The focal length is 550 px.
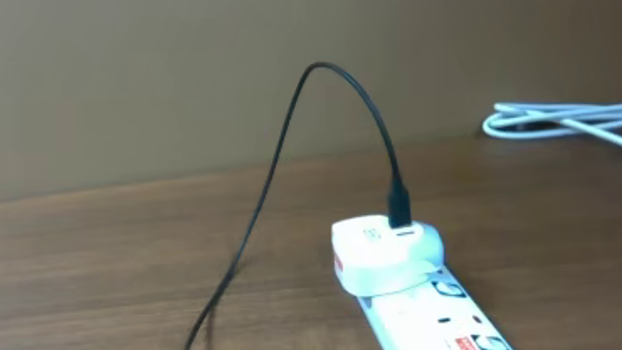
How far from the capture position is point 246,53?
580 mm

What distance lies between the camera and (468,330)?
0.334 metres

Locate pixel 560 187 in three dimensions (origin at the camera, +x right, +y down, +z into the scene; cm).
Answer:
(22.4, 1.2, 53.2)

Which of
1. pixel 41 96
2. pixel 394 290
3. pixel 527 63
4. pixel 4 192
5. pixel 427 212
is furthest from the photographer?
pixel 527 63

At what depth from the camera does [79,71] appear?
0.553 meters

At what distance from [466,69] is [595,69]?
0.147m

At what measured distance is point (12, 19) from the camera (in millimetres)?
519

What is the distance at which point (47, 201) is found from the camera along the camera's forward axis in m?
0.581

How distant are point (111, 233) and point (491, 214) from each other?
0.348 m

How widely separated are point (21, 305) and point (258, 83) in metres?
0.327

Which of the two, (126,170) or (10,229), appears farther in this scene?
(126,170)

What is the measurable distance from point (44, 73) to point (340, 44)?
317 mm

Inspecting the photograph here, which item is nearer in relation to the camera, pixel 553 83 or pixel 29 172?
pixel 29 172

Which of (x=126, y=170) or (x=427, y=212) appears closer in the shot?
(x=427, y=212)

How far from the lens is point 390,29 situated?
598mm

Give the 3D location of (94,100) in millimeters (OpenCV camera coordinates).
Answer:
(-235, -82, 569)

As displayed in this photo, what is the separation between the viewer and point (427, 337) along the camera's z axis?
1.073 feet

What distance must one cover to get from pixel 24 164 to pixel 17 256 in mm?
145

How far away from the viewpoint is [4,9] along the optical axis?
514 mm

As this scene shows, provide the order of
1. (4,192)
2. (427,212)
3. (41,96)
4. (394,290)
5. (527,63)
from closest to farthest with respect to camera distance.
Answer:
(394,290) → (427,212) → (41,96) → (4,192) → (527,63)

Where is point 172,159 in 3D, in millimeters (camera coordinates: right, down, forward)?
(-160, -18, 613)

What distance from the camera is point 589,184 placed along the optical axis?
1.756 feet

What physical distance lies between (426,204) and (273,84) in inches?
8.18
